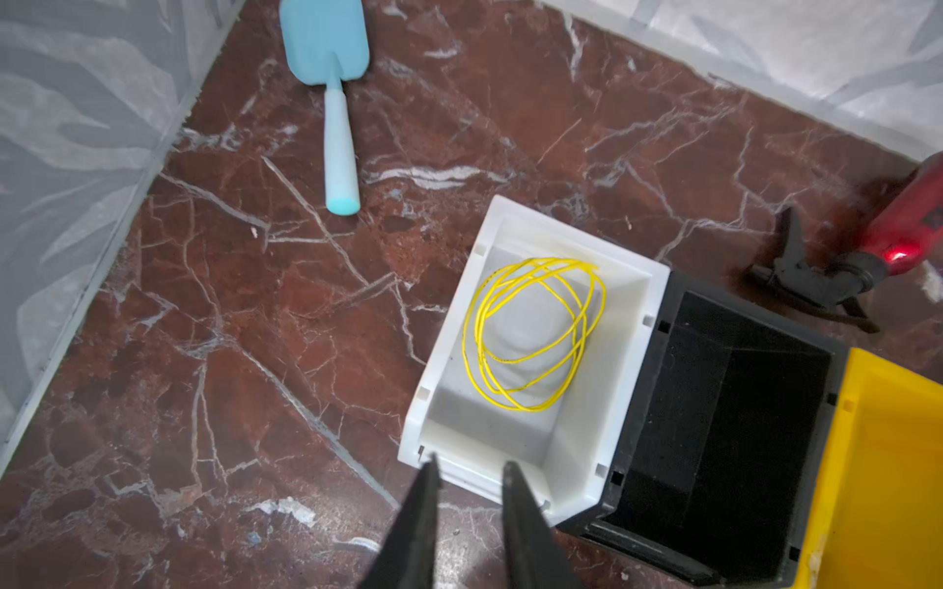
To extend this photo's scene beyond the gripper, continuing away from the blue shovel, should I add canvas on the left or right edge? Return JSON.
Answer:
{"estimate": "right"}
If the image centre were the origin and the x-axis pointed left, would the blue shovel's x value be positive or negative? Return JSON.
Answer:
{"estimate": "positive"}
